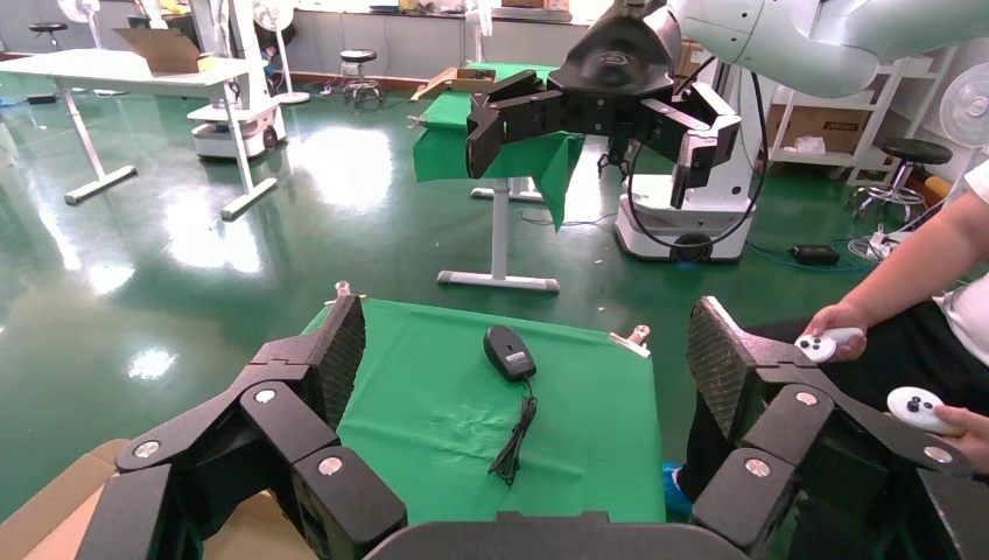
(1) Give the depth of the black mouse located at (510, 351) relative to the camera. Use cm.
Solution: 80.9 centimetres
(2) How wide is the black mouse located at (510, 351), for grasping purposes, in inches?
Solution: 2.4 inches
